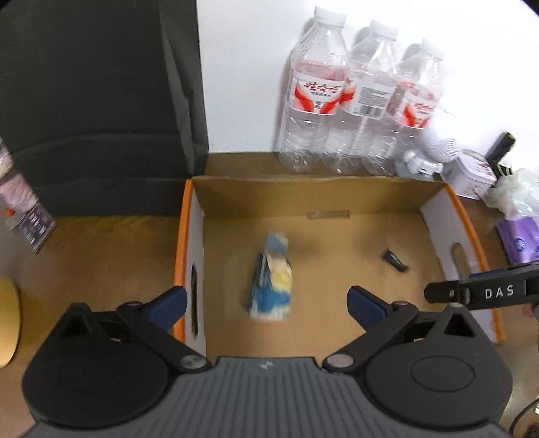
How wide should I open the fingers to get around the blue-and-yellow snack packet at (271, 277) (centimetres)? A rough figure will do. ~4 centimetres
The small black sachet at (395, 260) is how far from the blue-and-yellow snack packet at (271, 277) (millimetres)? ~159 millimetres
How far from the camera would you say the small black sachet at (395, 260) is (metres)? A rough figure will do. ~0.28 metres
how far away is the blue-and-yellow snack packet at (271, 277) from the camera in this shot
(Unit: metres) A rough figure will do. ~0.25 metres
